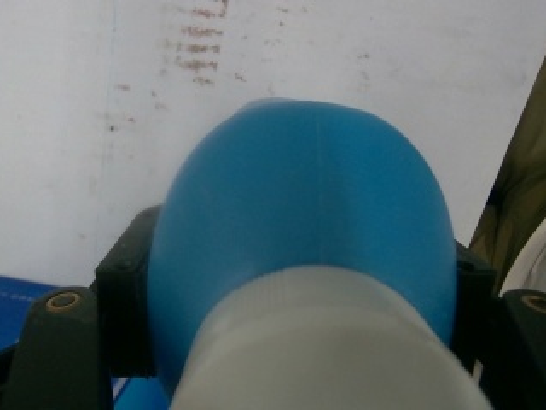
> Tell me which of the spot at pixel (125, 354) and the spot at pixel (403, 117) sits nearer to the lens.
That's the spot at pixel (125, 354).
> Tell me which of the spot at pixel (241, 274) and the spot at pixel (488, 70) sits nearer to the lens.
That's the spot at pixel (241, 274).
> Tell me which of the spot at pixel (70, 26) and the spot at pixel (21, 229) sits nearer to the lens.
That's the spot at pixel (70, 26).
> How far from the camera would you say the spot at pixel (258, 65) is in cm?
Roughly 26.9 centimeters from the viewpoint.
